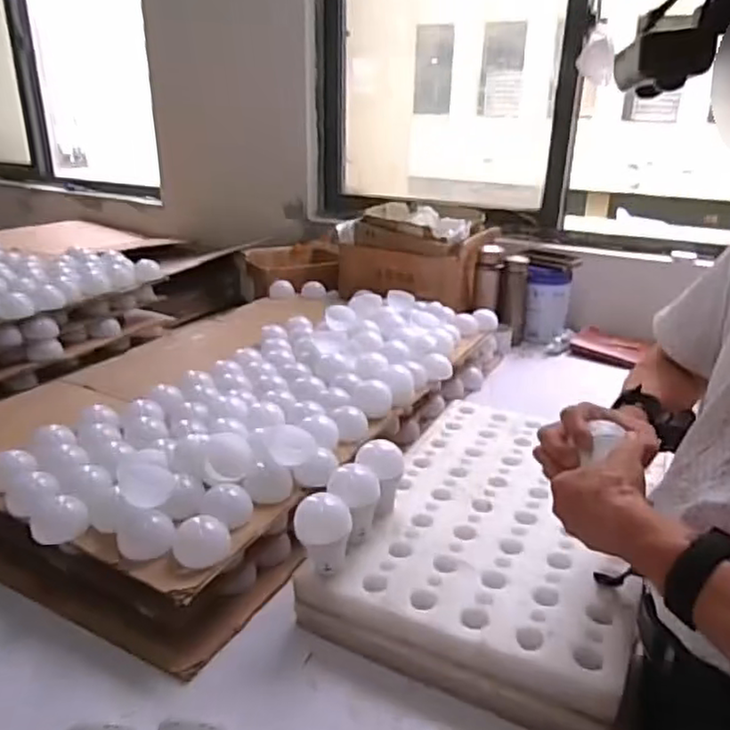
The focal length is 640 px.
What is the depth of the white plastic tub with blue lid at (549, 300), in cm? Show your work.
Edge pixels: (550, 267), (543, 344)
Real span ≈ 20.3 cm
Span in pixels = √((550 - 543)² + (344 - 267)²) = 77 px
Distance from the camera = focal length × real span / span in pixels = 640 × 20.3 / 77 = 168.7 cm
